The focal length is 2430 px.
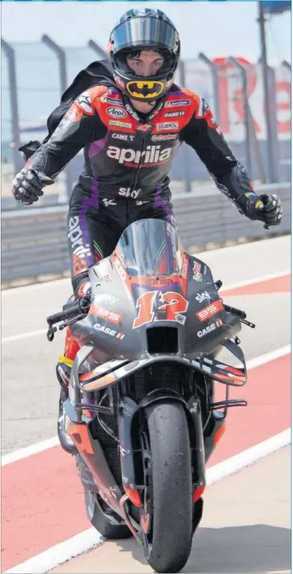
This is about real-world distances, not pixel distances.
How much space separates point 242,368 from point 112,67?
1521 mm

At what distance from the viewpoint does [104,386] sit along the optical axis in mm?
9219

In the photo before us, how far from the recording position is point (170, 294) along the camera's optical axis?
945cm

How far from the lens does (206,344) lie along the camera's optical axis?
31.1 feet

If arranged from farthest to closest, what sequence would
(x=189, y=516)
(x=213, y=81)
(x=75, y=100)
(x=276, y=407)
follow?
(x=213, y=81) > (x=276, y=407) > (x=75, y=100) > (x=189, y=516)

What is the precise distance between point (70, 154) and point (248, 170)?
3786 cm

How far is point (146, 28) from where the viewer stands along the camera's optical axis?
10.1m

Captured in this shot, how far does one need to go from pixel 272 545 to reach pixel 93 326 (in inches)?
60.9

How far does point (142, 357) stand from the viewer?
915cm

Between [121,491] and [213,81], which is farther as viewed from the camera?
[213,81]

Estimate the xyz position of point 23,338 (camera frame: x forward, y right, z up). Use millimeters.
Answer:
(24000, -1214, -503)

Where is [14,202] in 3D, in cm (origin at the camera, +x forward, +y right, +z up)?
(3487, -189, 120)

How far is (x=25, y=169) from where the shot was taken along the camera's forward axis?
1041cm

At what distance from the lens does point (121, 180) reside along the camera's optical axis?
35.4 ft

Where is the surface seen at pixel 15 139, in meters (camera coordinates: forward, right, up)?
(34.53, -1.86, 2.10)

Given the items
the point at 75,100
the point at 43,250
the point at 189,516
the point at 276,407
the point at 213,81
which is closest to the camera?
the point at 189,516

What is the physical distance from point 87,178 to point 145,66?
0.92 m

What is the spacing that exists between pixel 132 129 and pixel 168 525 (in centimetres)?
221

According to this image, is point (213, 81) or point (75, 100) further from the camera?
point (213, 81)

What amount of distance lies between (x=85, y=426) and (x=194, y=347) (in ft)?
2.28

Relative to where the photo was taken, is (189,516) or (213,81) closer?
(189,516)

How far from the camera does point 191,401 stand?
9.29 meters

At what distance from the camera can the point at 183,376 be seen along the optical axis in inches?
371
